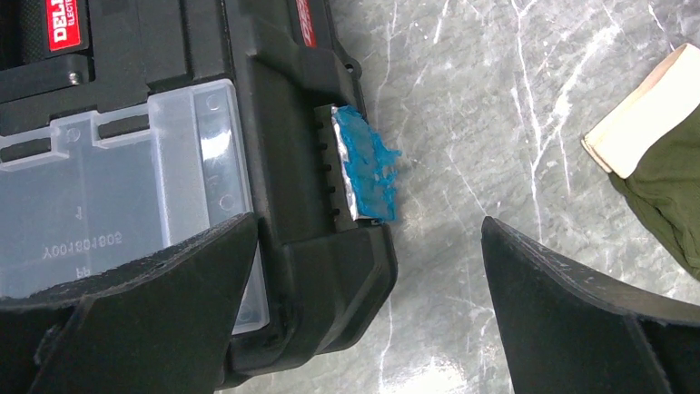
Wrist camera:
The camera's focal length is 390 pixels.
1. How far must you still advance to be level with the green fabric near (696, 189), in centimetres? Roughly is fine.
Along the gripper's pointing direction, the green fabric lies ahead of the fingertips by 12 cm.
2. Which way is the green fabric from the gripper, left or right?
To line up with the green fabric, the gripper must shift right.
